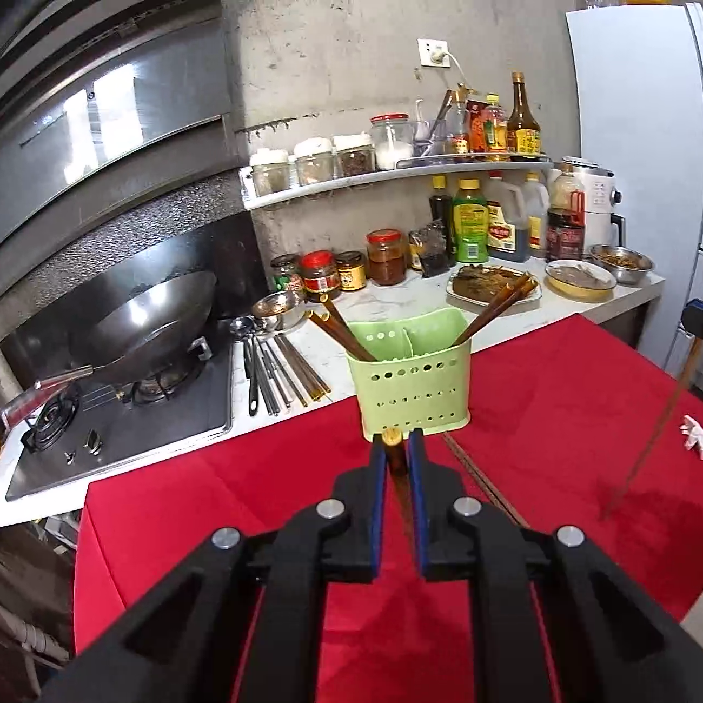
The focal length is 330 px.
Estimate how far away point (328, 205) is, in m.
0.736
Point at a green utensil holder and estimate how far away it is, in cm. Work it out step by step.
Location: (417, 384)
Edges: (354, 384), (469, 366)
Size in the image = √((469 - 354)² + (384 - 366)²) = 116 px
Physical size ≈ 13.2 cm
Depth = focal length · physical size / size in the image = 330 · 13.2 / 116 = 37.6 cm
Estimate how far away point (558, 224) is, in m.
0.761
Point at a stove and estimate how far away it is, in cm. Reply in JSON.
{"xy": [128, 420], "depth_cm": 48.5}
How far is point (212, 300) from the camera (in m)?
0.555
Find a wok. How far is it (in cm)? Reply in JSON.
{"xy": [144, 328], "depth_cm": 60.4}
